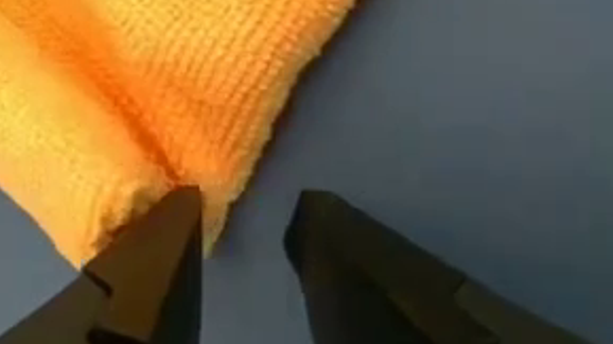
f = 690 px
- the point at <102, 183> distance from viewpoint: 11.3 centimeters
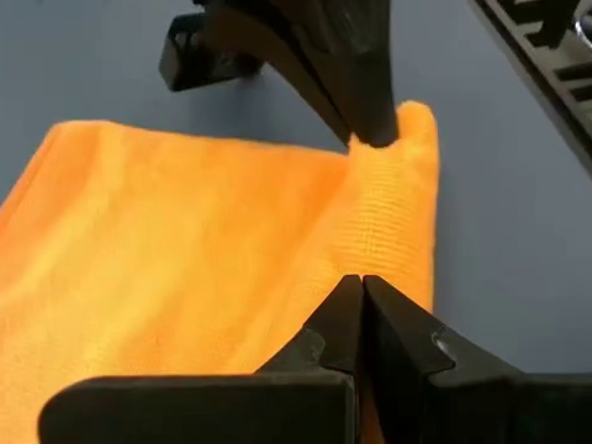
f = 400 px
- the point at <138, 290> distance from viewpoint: 13.1 centimeters
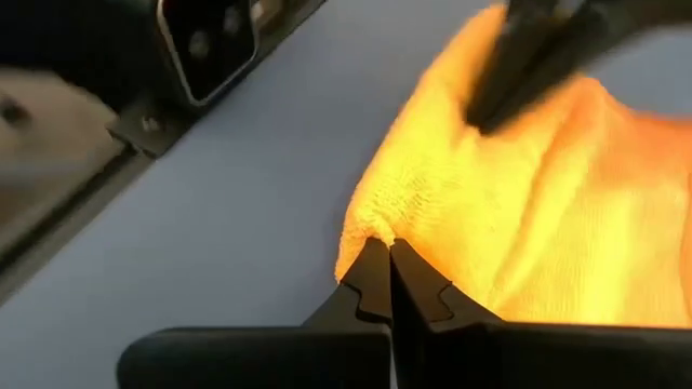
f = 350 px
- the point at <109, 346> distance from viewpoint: 8.5 centimeters
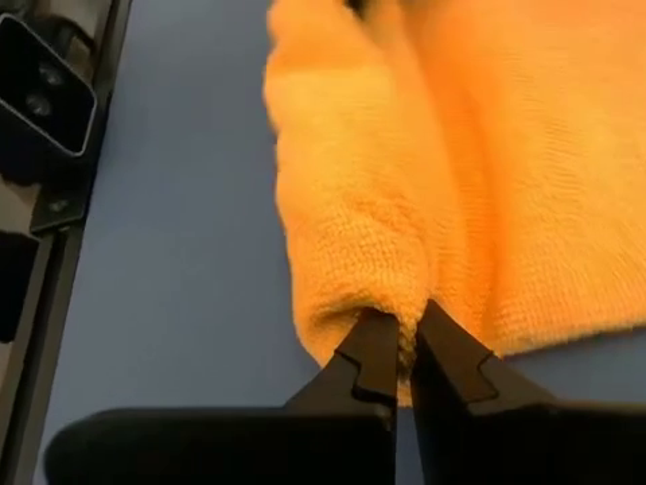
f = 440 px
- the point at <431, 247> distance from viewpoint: 10.8 centimeters
